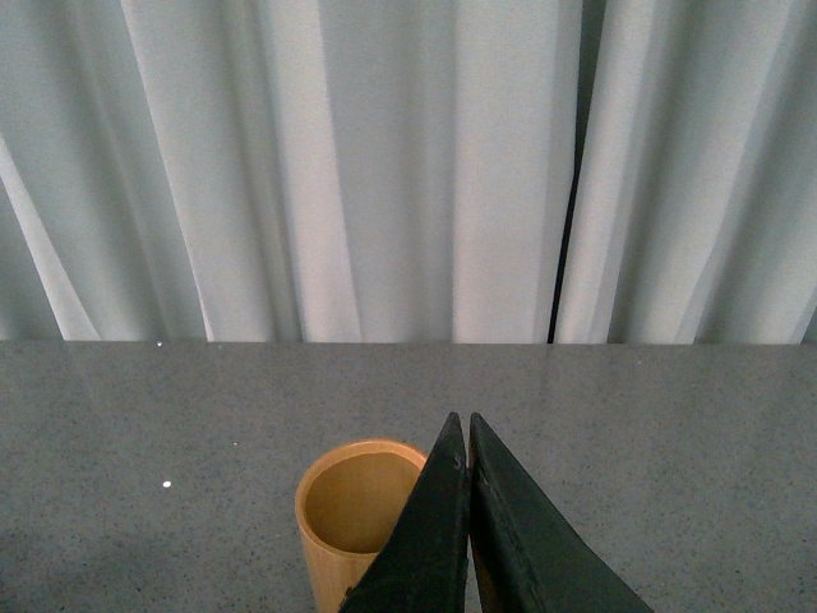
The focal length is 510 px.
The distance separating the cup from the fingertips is 22.3 centimeters.
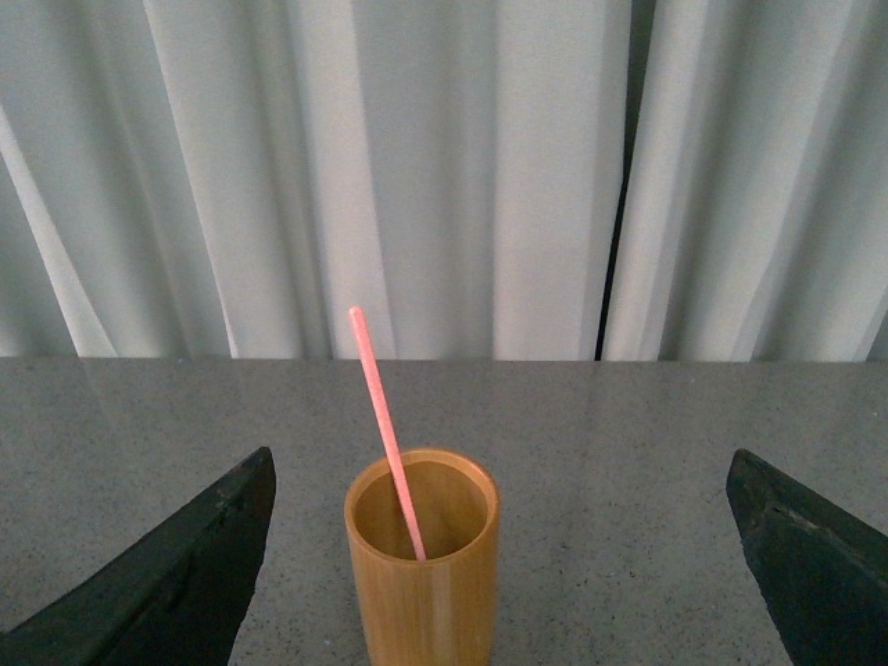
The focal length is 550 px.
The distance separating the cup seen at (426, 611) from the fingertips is 20.5 centimeters.
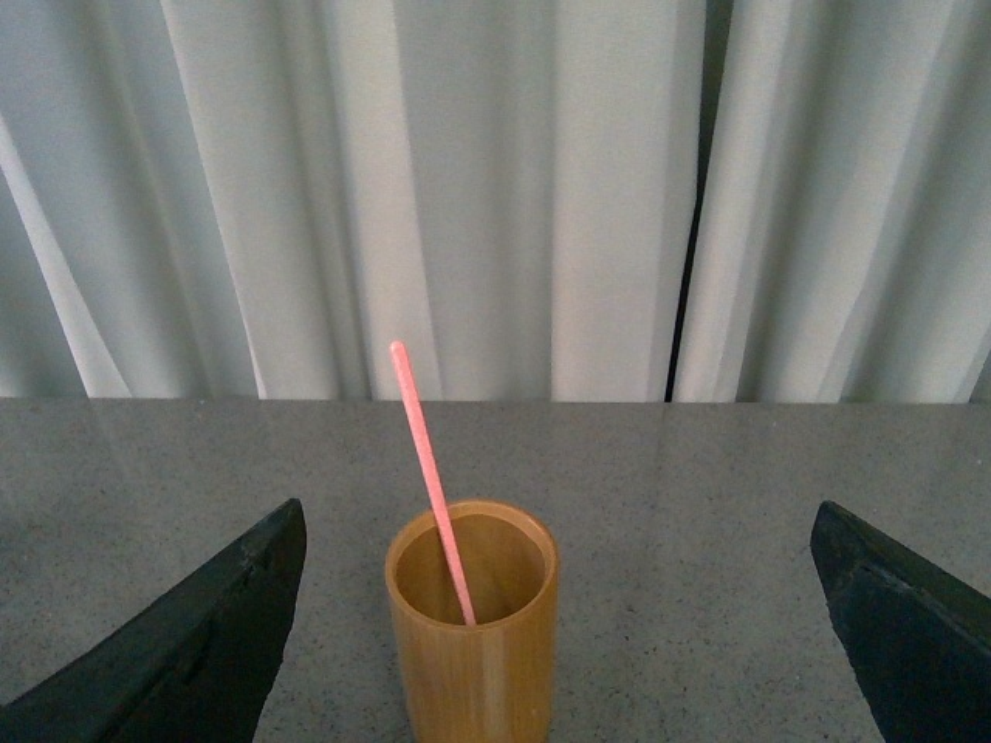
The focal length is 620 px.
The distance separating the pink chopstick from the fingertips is 21.2 centimeters.
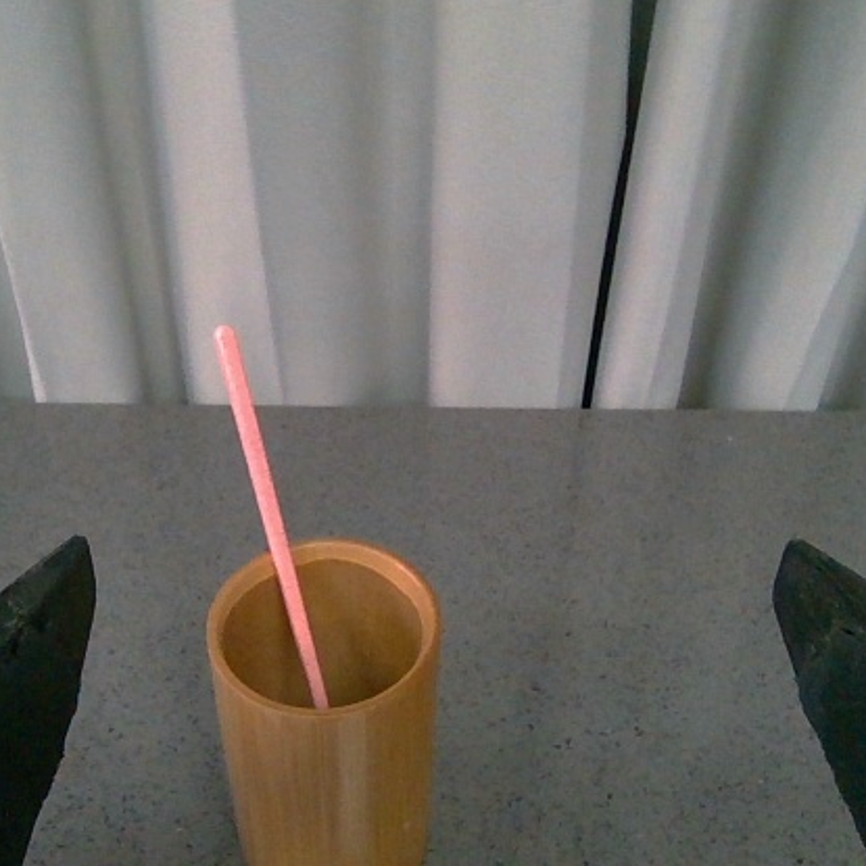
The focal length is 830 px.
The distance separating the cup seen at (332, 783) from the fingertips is 20.4 centimeters.
